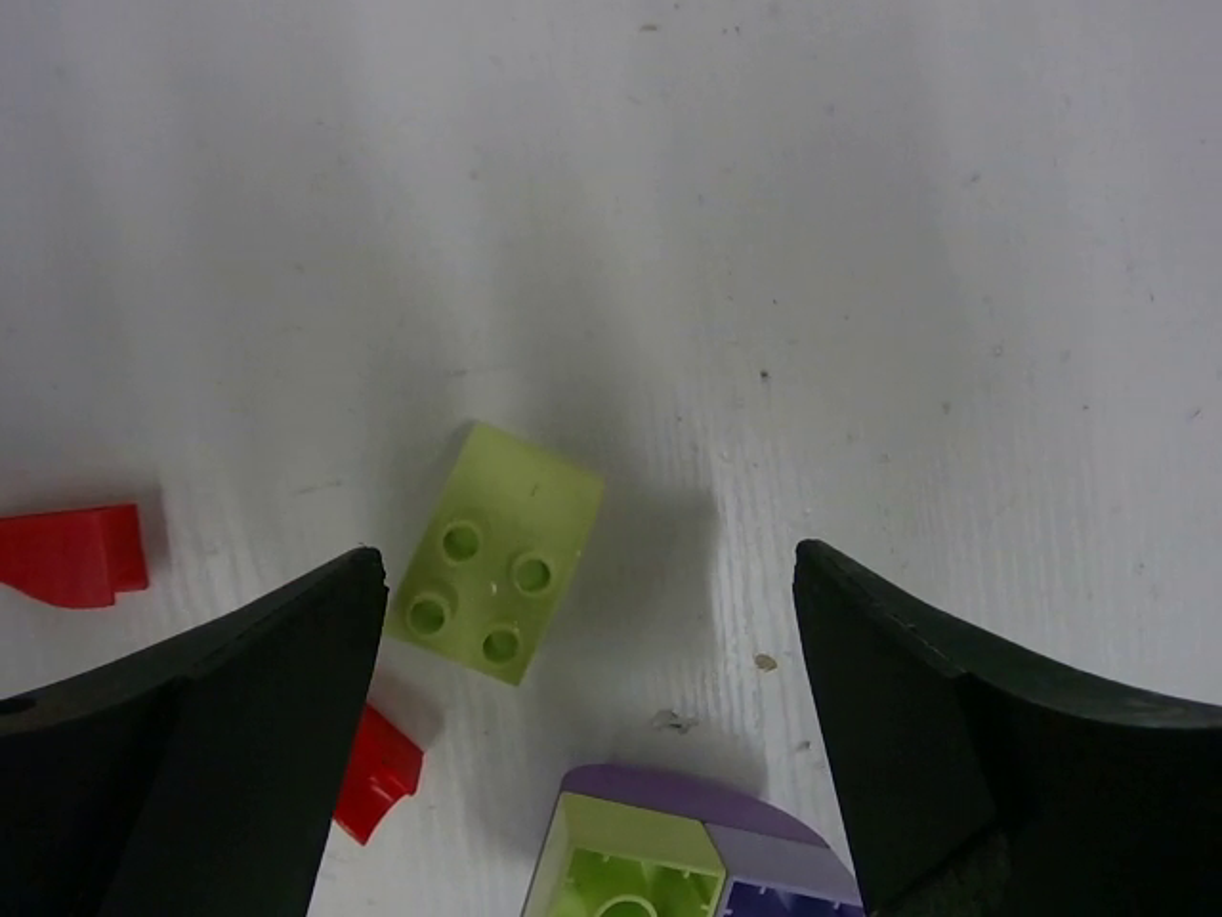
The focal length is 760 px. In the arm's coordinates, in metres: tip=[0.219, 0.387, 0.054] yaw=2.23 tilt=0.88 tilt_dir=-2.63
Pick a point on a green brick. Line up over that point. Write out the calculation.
Green brick: at (499, 554)
Where the gripper would land: (581, 554)
Offset right in the picture: about -0.017 m
Offset up in the picture: about 0.001 m
Picture right, in the arm's axes = (cos(yaw), sin(yaw)) = (cos(2.23), sin(2.23)) = (-0.612, 0.790)
Picture up, in the arm's axes = (-sin(yaw), cos(yaw)) = (-0.790, -0.612)
Move = offset right * picture right + offset up * picture up = -0.017 * (-0.612, 0.790) + 0.001 * (-0.790, -0.612) = (0.010, -0.014) m
New position = tip + move = (0.219, 0.387) + (0.010, -0.014) = (0.229, 0.373) m
Length of the move = sqrt(0.010^2 + (-0.014)^2) = 0.017 m
Lined up before moving (within 0.02 m)? 0.017 < 0.02, so yes
